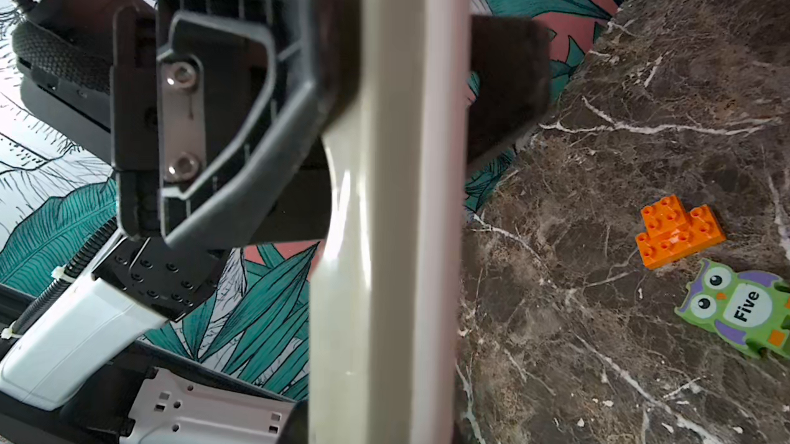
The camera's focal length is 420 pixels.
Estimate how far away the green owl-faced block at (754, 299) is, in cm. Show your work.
True span ≈ 5.4 cm
Edges: (730, 343), (769, 274)
Apparent span = √((769 - 730)² + (343 - 274)²) = 79 px
Depth = focal length × true span / apparent span = 420 × 5.4 / 79 = 28.7 cm
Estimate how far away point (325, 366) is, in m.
0.06
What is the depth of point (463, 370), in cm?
53.0
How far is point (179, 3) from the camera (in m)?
0.11
